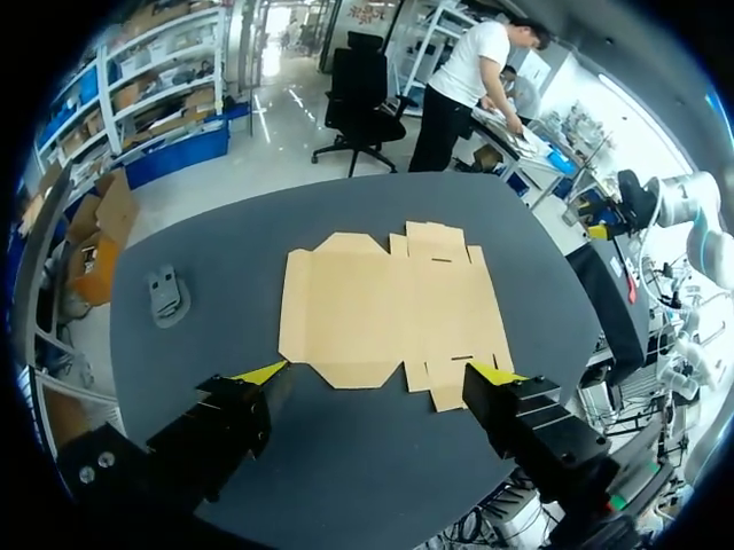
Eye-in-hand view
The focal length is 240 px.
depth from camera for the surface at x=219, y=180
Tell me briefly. Approximately 136.3cm.
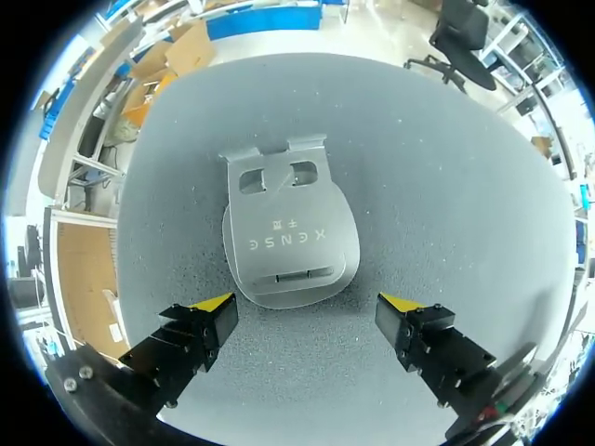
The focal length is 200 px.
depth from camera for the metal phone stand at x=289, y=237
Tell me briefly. Approximately 10.2cm.
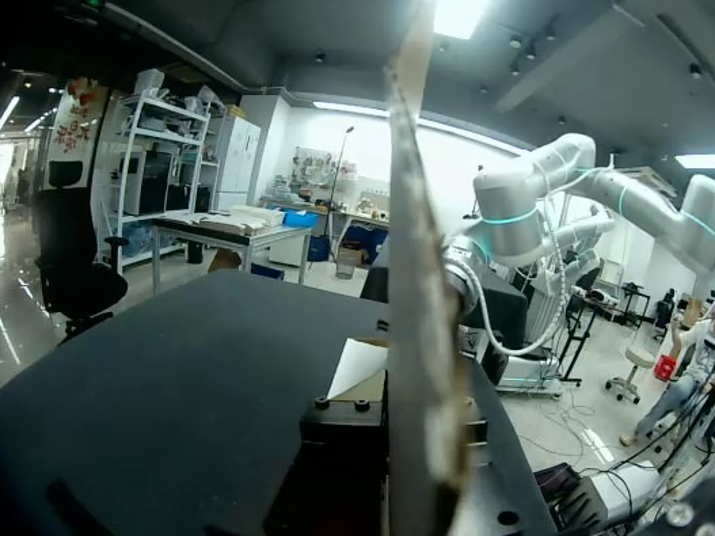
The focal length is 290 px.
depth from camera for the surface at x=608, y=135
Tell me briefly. Approximately 296.6cm.
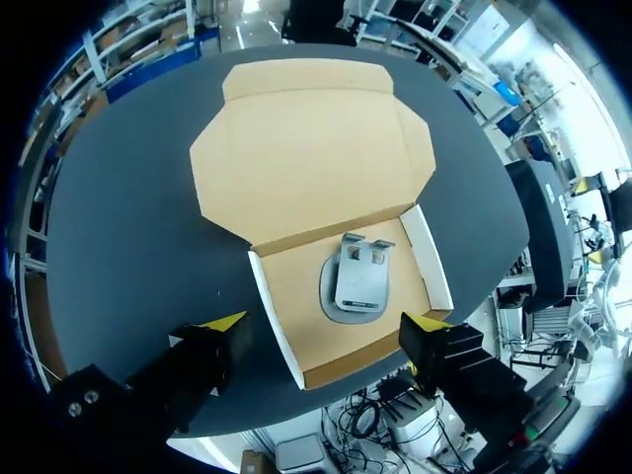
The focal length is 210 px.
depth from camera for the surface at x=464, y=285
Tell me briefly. Approximately 27.7cm.
